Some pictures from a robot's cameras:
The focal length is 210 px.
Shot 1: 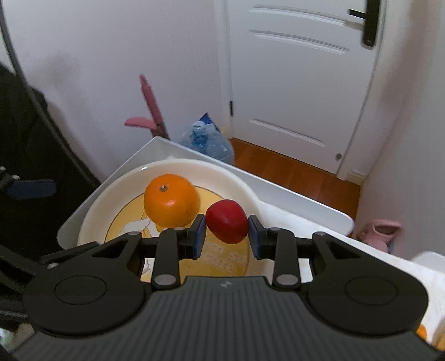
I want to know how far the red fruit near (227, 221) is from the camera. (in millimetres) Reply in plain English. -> It's roughly 131 mm from the lens.
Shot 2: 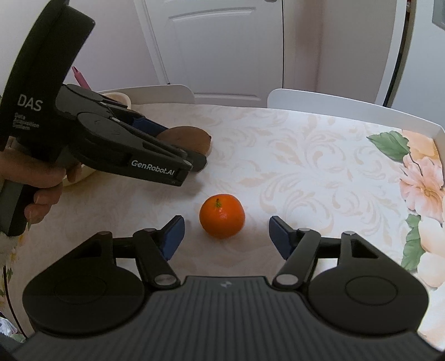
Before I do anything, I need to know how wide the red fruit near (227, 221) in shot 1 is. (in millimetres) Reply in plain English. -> Around 26 mm, I'd say.
